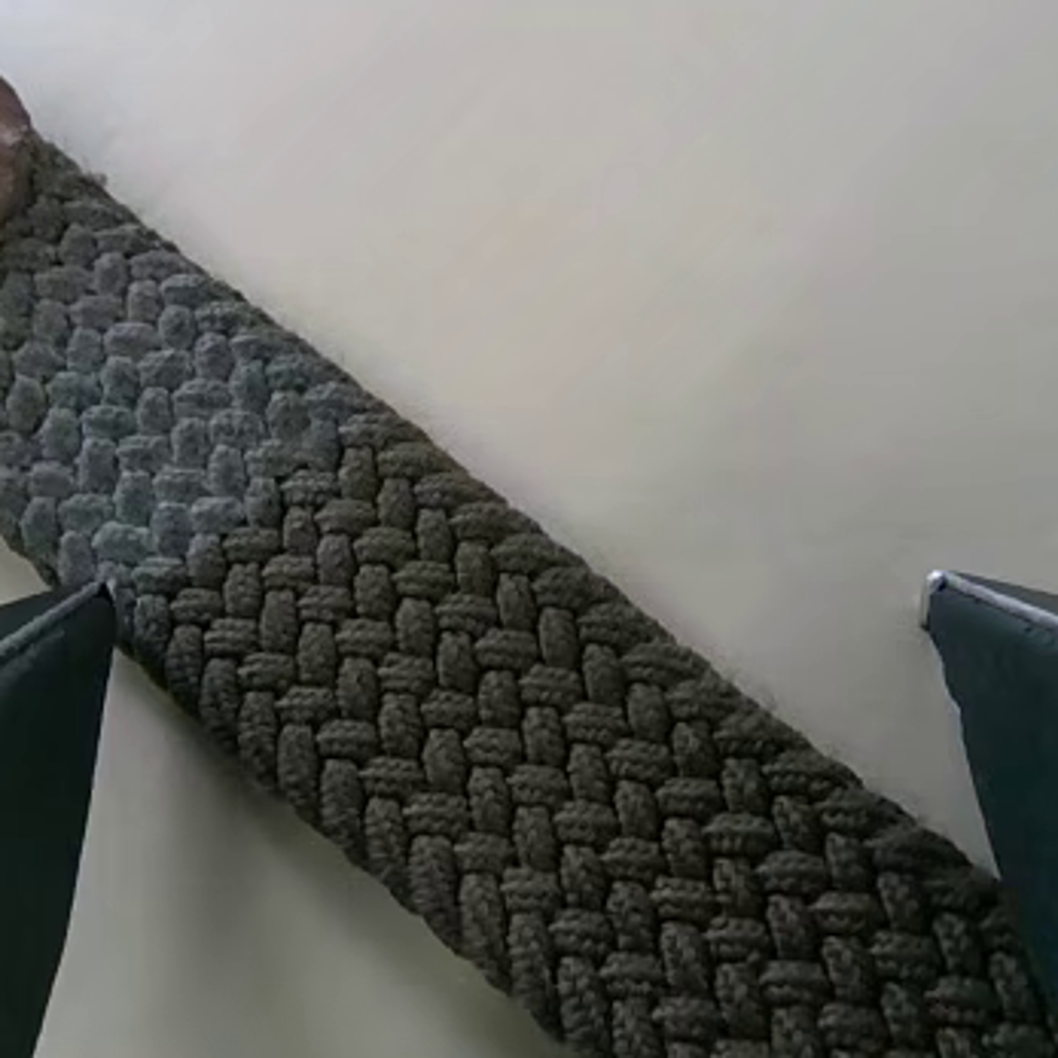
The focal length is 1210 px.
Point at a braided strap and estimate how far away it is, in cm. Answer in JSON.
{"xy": [687, 888], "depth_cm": 8.4}
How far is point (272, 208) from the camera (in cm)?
13.0
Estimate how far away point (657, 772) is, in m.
0.087
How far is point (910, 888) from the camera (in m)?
0.084
